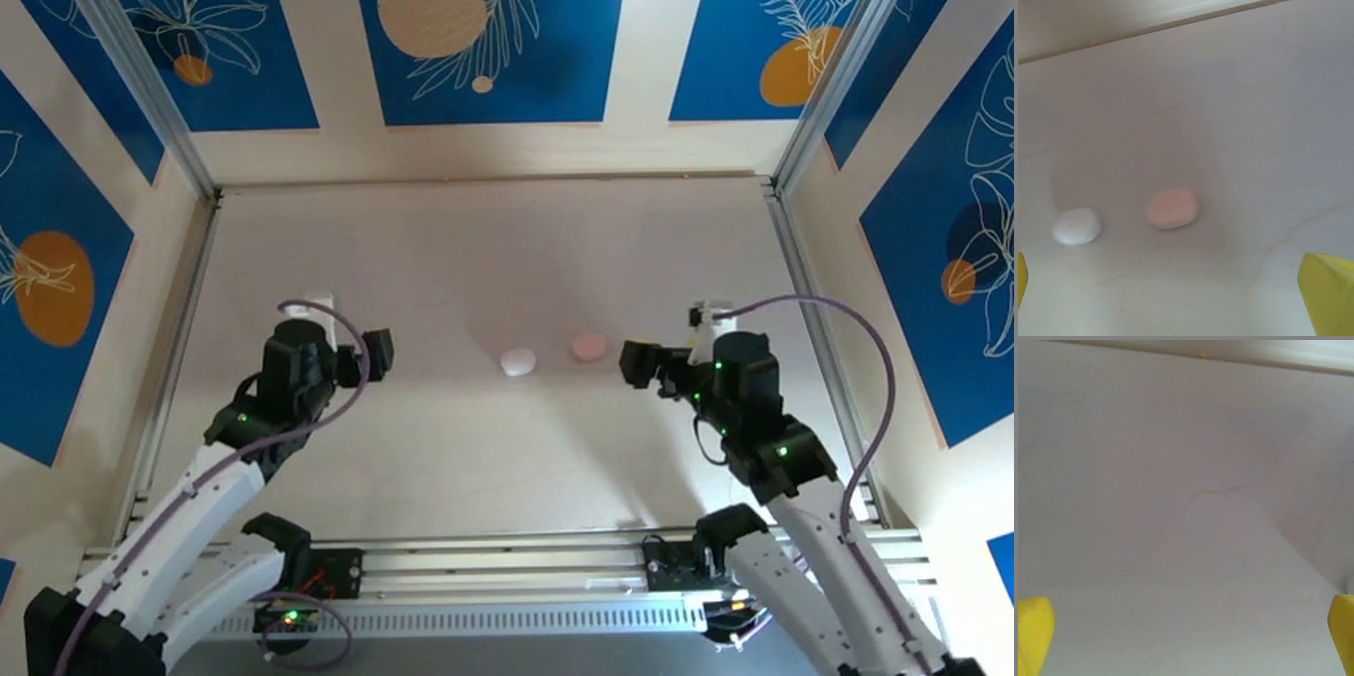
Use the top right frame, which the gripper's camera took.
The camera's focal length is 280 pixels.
### I want to know how far the white case at (1076, 225) is from the camera. [inches]
13.2 in

### Quick check: the white case at (1076, 225) wider than 0.9 in?
yes

### I'm curious how long the white case at (1076, 225) is. [inches]
2.6 in

